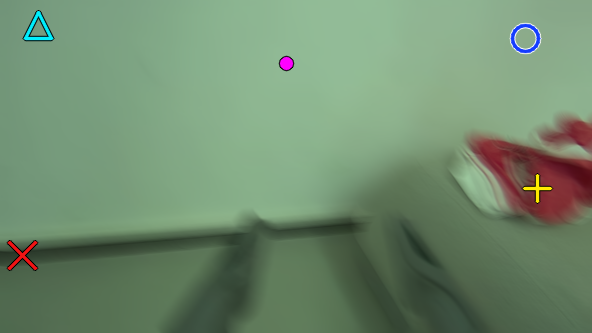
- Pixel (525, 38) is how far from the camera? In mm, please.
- Seen from the camera, pixel (525, 38) lies at a depth of 651 mm.
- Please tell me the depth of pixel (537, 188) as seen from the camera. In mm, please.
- From where the picture was taken, pixel (537, 188) is about 424 mm away.
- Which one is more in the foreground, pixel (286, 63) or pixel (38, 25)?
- Of pixel (286, 63) and pixel (38, 25), the camera is closer to pixel (38, 25).
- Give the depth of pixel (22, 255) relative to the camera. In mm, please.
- From the lens, pixel (22, 255) is about 548 mm away.
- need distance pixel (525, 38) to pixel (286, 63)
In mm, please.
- Pixel (286, 63) lies at a distance from pixel (525, 38) of about 551 mm.
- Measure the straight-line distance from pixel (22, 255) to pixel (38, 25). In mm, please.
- The 3D distance between pixel (22, 255) and pixel (38, 25) comes to 411 mm.
